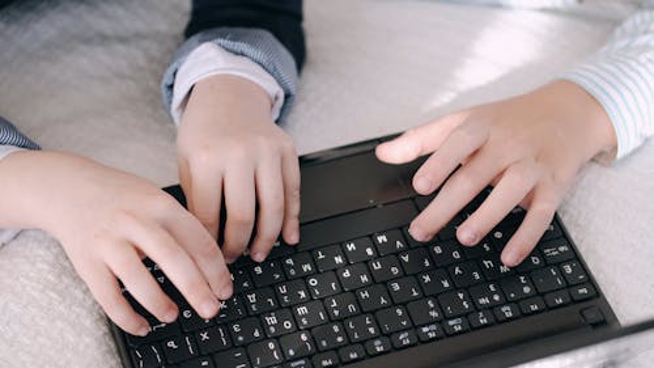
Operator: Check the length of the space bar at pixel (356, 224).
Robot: ~6.9 cm
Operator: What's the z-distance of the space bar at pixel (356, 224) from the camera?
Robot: ~71.5 cm
